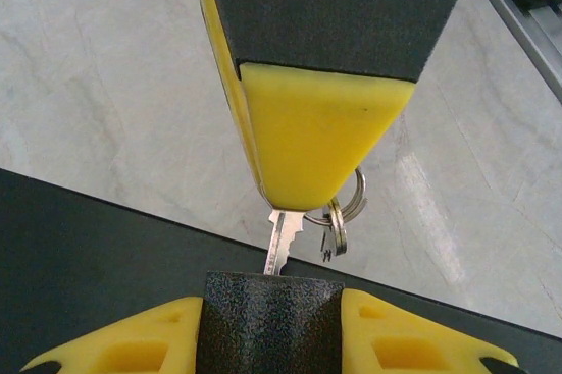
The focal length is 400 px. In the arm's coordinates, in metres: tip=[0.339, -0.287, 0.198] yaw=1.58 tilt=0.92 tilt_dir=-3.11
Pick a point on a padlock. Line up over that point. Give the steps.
Padlock: pixel (269, 349)
Spot straight below the gripper: (268, 316)
Error right in the picture ≈ 0.001 m
Error up in the picture ≈ -0.007 m
Picture right, in the arm's axes = (cos(yaw), sin(yaw)) = (cos(1.58), sin(1.58)) = (-0.009, 1.000)
Picture up, in the arm's axes = (-sin(yaw), cos(yaw)) = (-1.000, -0.009)
Move = error right × picture right + error up × picture up = 0.001 × (-0.009, 1.000) + (-0.007) × (-1.000, -0.009) = (0.007, 0.001) m
New position = tip + move = (0.339, -0.287) + (0.007, 0.001) = (0.346, -0.286) m
Distance to move = √(0.007² + 0.001²) = 0.007 m
Lined up before moving (within 0.02 m)? 0.007 < 0.02, so yes
